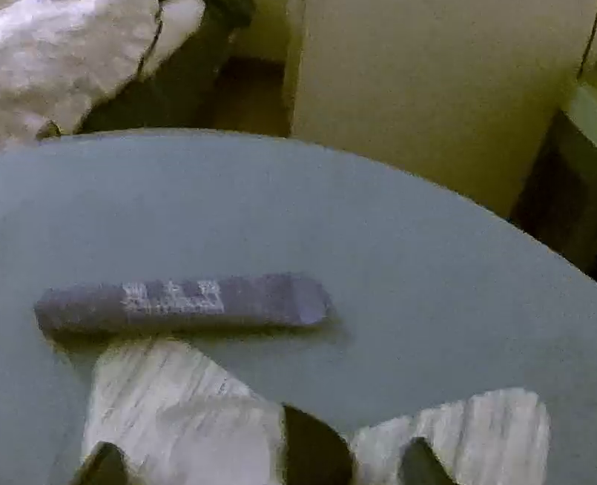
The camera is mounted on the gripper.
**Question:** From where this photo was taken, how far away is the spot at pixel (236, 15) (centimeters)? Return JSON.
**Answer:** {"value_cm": 133.9}

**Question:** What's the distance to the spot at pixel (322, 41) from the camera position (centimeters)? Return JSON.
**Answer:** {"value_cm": 55.5}

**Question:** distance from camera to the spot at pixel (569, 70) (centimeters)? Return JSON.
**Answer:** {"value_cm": 52.5}

